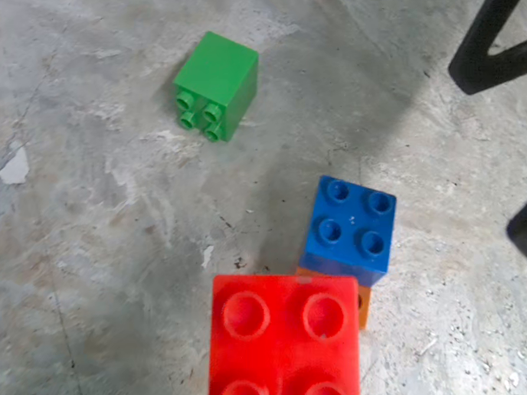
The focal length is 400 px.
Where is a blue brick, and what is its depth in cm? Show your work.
Position in the image: (353, 211)
Opposite edges: (310, 222), (391, 242)
Size in the image = sqrt((391 - 310)**2 + (242 - 222)**2) = 83 px
Actual size ~ 3.1 cm
Distance from the camera = focal length * actual size / size in the image = 400 * 3.1 / 83 = 14.9 cm
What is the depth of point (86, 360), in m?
0.180
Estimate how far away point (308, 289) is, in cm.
8.7
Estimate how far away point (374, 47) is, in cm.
27.3
